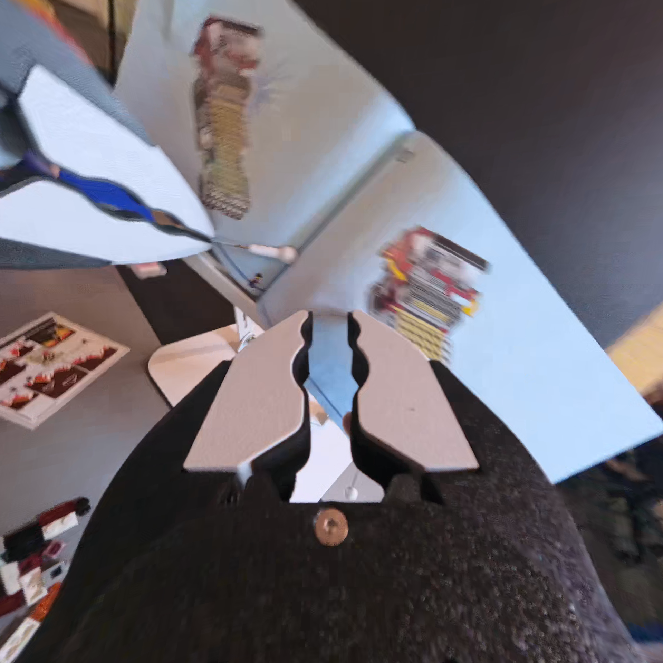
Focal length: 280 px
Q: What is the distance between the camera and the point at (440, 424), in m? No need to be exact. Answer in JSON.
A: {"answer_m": 0.07}
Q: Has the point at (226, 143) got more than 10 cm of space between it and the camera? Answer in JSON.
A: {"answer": true}
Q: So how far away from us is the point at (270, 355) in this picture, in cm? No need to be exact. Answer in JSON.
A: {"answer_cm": 10}
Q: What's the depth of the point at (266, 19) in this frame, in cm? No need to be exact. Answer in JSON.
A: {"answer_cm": 15}
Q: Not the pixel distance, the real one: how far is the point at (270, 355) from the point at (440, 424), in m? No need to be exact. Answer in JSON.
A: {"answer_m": 0.06}
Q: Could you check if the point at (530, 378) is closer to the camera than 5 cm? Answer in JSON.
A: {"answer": false}
